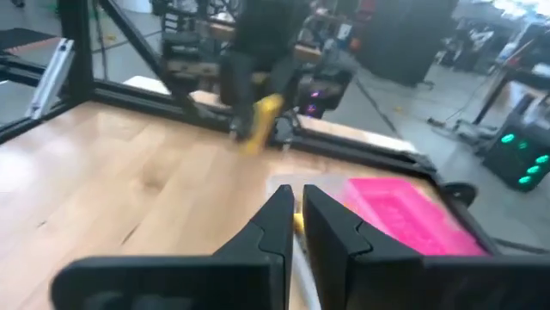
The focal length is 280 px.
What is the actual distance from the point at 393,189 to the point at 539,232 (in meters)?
2.526

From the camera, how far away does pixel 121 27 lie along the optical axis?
1.548 feet

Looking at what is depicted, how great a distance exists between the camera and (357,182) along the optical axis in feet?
1.519

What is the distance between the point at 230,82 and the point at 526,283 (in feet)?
0.821

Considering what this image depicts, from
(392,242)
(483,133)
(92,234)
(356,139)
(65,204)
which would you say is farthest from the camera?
(483,133)

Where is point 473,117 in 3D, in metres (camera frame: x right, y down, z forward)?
(2.787, -0.499, 3.867)

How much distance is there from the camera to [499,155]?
288.8cm

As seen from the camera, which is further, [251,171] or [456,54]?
[456,54]

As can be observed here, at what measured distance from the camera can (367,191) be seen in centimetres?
47.0

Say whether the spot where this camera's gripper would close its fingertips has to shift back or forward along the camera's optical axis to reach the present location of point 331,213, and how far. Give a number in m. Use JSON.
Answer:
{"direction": "back", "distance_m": 0.030}

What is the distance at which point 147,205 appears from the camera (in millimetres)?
349

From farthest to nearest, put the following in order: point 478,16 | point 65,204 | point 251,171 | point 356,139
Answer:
point 478,16 > point 356,139 > point 251,171 > point 65,204

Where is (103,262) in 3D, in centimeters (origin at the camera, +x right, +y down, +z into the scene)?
(-2.1, 1.3, 3.4)

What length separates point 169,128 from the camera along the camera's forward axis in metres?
0.520

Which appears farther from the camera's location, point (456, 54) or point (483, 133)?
point (456, 54)

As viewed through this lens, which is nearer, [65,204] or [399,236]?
[65,204]

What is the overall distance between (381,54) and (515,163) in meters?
2.916

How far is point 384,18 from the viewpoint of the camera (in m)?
4.662

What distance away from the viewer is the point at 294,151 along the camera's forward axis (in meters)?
0.561

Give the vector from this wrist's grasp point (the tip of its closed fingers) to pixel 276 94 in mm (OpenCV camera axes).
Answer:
(-9, -71, 141)

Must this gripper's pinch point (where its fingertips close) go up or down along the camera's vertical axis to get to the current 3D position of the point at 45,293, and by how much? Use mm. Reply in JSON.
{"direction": "down", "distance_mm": 101}

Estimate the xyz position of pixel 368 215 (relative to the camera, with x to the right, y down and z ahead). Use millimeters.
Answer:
(128, 85, 379)

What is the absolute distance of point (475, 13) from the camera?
4.366 m

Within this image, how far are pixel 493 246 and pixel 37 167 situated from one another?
0.654m

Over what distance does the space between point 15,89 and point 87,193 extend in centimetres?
34.8

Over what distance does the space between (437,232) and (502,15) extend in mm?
5448

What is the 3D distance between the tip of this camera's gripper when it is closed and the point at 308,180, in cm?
31.2
